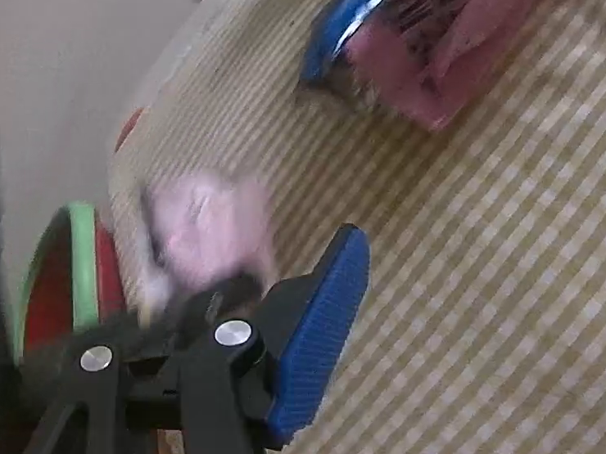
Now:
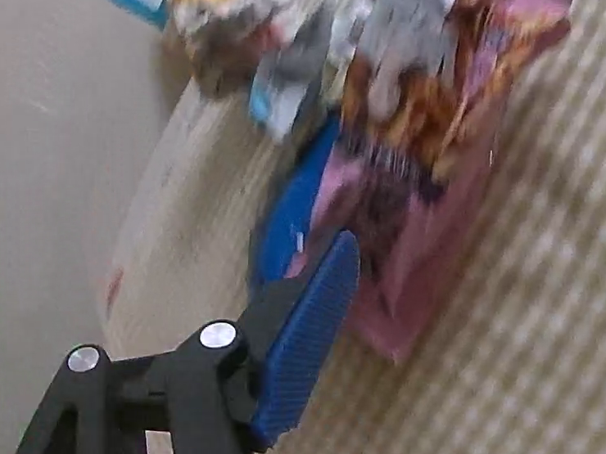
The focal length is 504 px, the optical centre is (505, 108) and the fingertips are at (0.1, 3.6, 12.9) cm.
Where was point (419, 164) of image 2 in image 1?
out of view
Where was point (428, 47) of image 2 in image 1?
out of view
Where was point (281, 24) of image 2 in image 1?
out of view
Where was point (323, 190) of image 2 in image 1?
out of view
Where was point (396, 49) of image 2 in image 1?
out of view
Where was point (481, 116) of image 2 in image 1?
out of view
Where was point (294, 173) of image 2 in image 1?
out of view
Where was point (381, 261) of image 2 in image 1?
[435, 43]
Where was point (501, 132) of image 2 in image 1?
out of view
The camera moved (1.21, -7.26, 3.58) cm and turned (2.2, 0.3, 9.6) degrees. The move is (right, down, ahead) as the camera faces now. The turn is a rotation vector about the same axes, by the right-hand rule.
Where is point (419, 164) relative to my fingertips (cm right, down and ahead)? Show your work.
Same point in image 1: out of view, so can't triangulate
Estimated depth ≈ 16.7 cm
Right of the camera = (x - centre x) · depth / focal length = (419 - 505) · 16.7 / 504 = -2.8 cm
Down from the camera = (y - centre y) · depth / focal length = (164 - 108) · 16.7 / 504 = 1.9 cm
Offset = (right, down, depth) - fingertips = (-2.8, 1.9, 16.7) - (0.1, 3.6, 12.9) = (-2.9, -1.7, 3.8) cm
Between the fingers? no
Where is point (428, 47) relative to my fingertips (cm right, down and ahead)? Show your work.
Same point in image 1: out of view, so can't triangulate
Estimated depth ≈ 17.8 cm
Right of the camera = (x - centre x) · depth / focal length = (428 - 505) · 17.8 / 504 = -2.7 cm
Down from the camera = (y - centre y) · depth / focal length = (47 - 108) · 17.8 / 504 = -2.2 cm
Offset = (right, down, depth) - fingertips = (-2.7, -2.2, 17.8) - (0.1, 3.6, 12.9) = (-2.8, -5.8, 4.9) cm
Between the fingers? no
